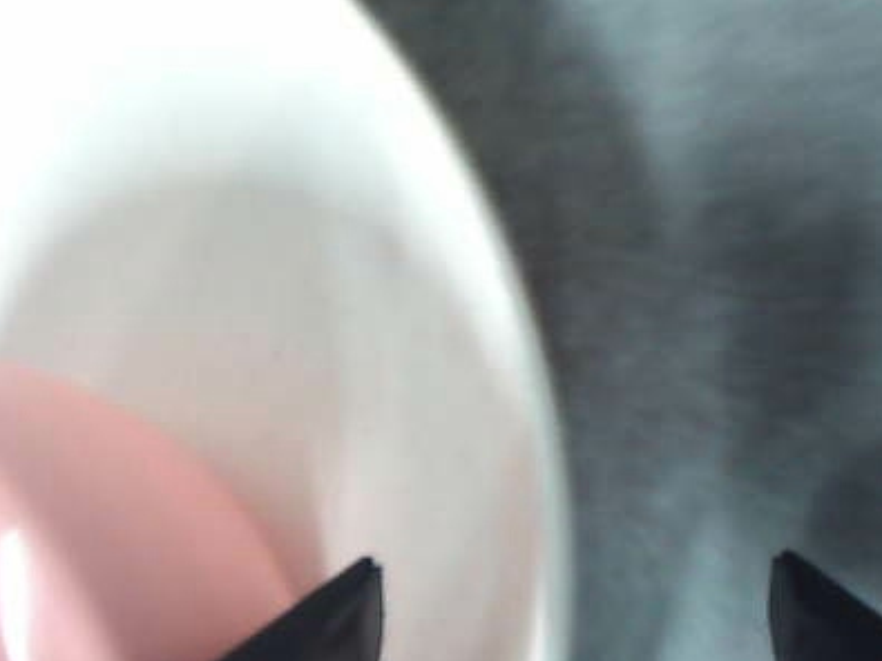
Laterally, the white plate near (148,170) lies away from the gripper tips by 6.9 cm left.
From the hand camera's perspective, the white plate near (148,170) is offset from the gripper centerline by 4.0 cm up.
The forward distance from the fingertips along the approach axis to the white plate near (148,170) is 5.7 cm.
